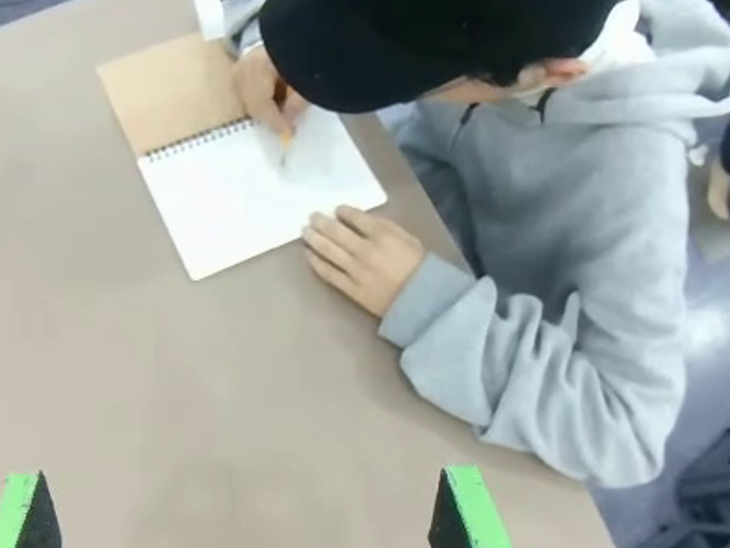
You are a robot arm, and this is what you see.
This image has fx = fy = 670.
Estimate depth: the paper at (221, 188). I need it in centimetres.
64.2 cm

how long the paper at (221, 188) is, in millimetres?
206 mm

